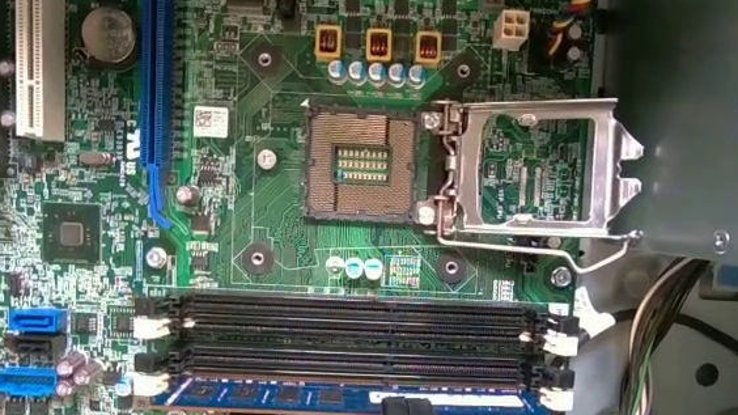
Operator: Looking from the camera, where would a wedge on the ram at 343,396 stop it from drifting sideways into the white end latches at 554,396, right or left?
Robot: right
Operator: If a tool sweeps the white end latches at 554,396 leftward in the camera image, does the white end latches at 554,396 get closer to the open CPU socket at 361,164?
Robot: yes
